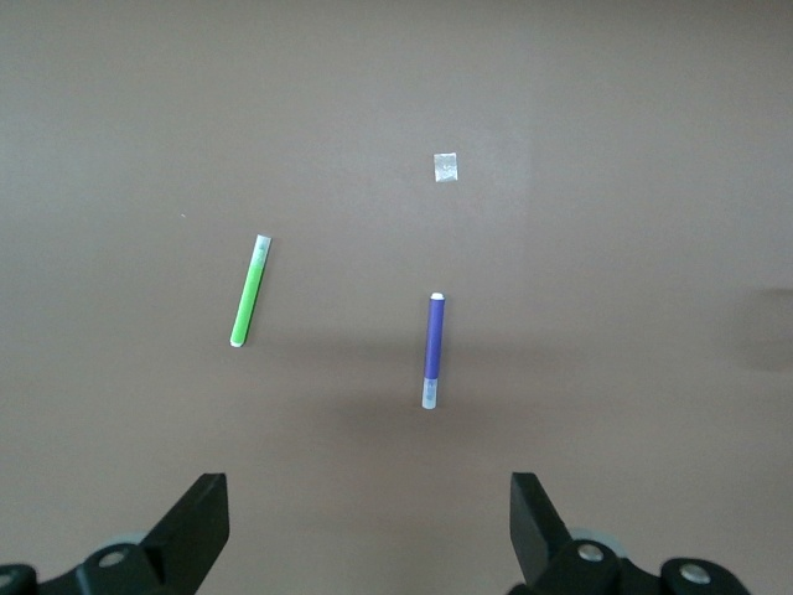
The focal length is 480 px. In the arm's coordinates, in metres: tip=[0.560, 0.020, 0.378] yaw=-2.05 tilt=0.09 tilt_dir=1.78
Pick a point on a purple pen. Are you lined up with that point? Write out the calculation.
Purple pen: at (436, 300)
Going straight down, the gripper lands at: (415, 308)
Gap right in the picture ≈ 0.024 m
Gap up in the picture ≈ 0.010 m
Picture right, in the arm's axes = (cos(yaw), sin(yaw)) = (cos(-2.05), sin(-2.05)) = (-0.461, -0.887)
Picture up, in the arm's axes = (-sin(yaw), cos(yaw)) = (0.887, -0.461)
Move = gap right × picture right + gap up × picture up = 0.024 × (-0.461, -0.887) + 0.010 × (0.887, -0.461) = (-0.002, -0.026) m
Goal = tip + move = (0.560, 0.020) + (-0.002, -0.026) = (0.558, -0.006) m
Distance to move = √((-0.002)² + (-0.026)²) = 0.026 m
Lined up (within 0.02 m)? 0.026 ≥ 0.02, so no
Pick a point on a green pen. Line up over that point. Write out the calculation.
Green pen: at (263, 242)
Going straight down, the gripper lands at: (415, 308)
Gap right in the picture ≈ -0.169 m
Gap up in the picture ≈ 0.078 m
Picture right, in the arm's axes = (cos(yaw), sin(yaw)) = (cos(-2.05), sin(-2.05)) = (-0.461, -0.887)
Picture up, in the arm's axes = (-sin(yaw), cos(yaw)) = (0.887, -0.461)
Move = gap right × picture right + gap up × picture up = -0.169 × (-0.461, -0.887) + 0.078 × (0.887, -0.461) = (0.147, 0.114) m
Goal = tip + move = (0.560, 0.020) + (0.147, 0.114) = (0.707, 0.134) m
Distance to move = √(0.147² + 0.114²) = 0.186 m
Lined up already (within 0.02 m)? 0.186 ≥ 0.02, so no
